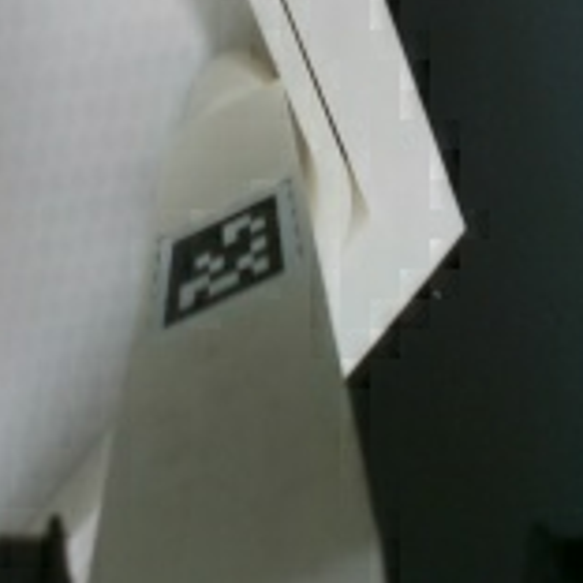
**Question:** What depth does the camera see the tagged leg seen at x=229, y=263 at in cm? Digits only.
**Answer:** 10.2

**Question:** Depth of the surface at x=106, y=218 from the viewer in cm? Digits only.
**Answer:** 18.2

**Question:** How much distance separates the camera from the surface at x=76, y=330 in cm? Digits only.
**Answer:** 18.9

**Question:** Is it the surface at x=244, y=282 or the surface at x=521, y=300 that's farther from the camera?
**Answer:** surface at x=521, y=300

**Question:** Which is closest to the camera between the surface at x=184, y=155 and the surface at x=569, y=521?
**Answer:** surface at x=184, y=155

**Question:** Give me the depth of the surface at x=547, y=398. Use cm. Digits only.
**Answer:** 22.5

